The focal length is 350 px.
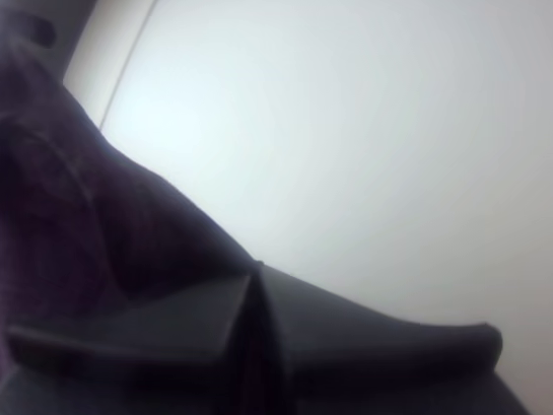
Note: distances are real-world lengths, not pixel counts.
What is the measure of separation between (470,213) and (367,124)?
0.813ft

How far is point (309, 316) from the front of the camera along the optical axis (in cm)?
5.6

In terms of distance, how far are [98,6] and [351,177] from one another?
143.4cm

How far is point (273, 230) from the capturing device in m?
0.699

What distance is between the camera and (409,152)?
1.889 ft

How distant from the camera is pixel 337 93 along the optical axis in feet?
2.145

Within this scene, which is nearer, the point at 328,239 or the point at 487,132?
the point at 487,132

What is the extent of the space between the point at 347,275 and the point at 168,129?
0.606 metres

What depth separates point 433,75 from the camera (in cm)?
55.7

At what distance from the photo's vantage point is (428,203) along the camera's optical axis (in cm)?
55.2

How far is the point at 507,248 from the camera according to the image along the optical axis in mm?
477

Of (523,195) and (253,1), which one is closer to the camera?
(523,195)

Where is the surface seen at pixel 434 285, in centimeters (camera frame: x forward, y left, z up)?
(53.0, -26.4, -13.3)

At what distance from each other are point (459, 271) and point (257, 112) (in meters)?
0.525

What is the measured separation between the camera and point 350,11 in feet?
2.129

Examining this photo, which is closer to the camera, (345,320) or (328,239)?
(345,320)

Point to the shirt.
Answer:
[75, 204]

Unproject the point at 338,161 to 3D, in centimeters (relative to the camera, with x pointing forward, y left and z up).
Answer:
(64.3, -11.6, 8.5)
